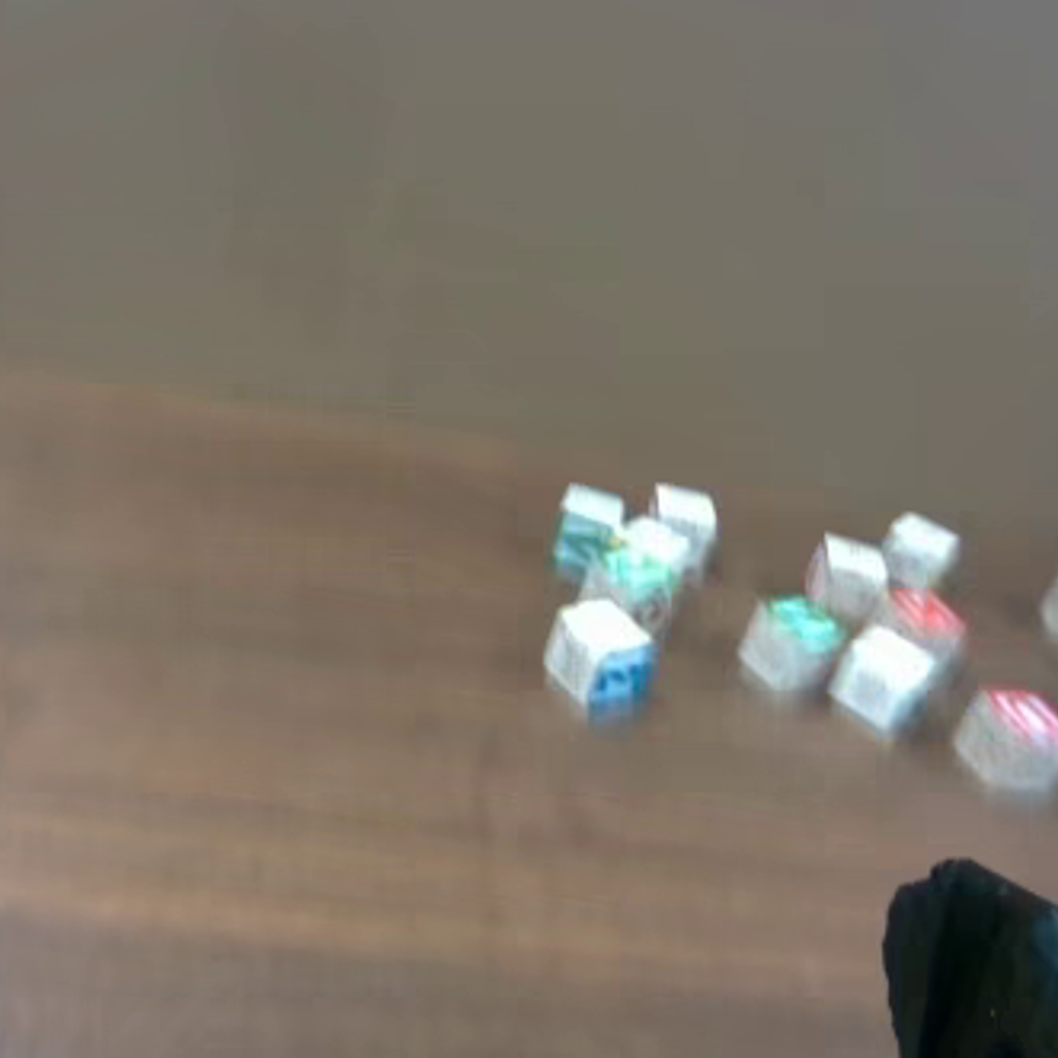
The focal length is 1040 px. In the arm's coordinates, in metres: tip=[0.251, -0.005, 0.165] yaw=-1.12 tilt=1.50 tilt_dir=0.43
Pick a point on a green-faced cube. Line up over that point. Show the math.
Green-faced cube: pixel (794, 640)
Going straight down, the gripper lands: below the image
Gap right in the image: about 0.200 m
Gap up in the image: about 0.308 m
Image right, in the arm's axes = (cos(yaw), sin(yaw)) = (cos(-1.12), sin(-1.12)) = (0.436, -0.900)
Image up, in the arm's axes = (-sin(yaw), cos(yaw)) = (0.900, 0.436)
Move = gap right * image right + gap up * image up = 0.200 * (0.436, -0.900) + 0.308 * (0.900, 0.436) = (0.364, -0.046) m
Goal = tip + move = (0.251, -0.005) + (0.364, -0.046) = (0.615, -0.051) m
Distance to move = sqrt(0.364^2 + (-0.046)^2) = 0.367 m
Lined up before moving (within 0.02 m)? 0.367 >= 0.02, so no
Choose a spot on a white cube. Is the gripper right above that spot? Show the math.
White cube: pixel (596, 656)
Going straight down, the gripper lands: below the image
Gap right in the image: about 0.103 m
Gap up in the image: about 0.271 m
Image right, in the arm's axes = (cos(yaw), sin(yaw)) = (cos(-1.12), sin(-1.12)) = (0.436, -0.900)
Image up, in the arm's axes = (-sin(yaw), cos(yaw)) = (0.900, 0.436)
Move = gap right * image right + gap up * image up = 0.103 * (0.436, -0.900) + 0.271 * (0.900, 0.436) = (0.289, 0.025) m
Goal = tip + move = (0.251, -0.005) + (0.289, 0.025) = (0.540, 0.020) m
Distance to move = sqrt(0.289^2 + 0.025^2) = 0.290 m
Lined up (within 0.02 m)? 0.290 >= 0.02, so no
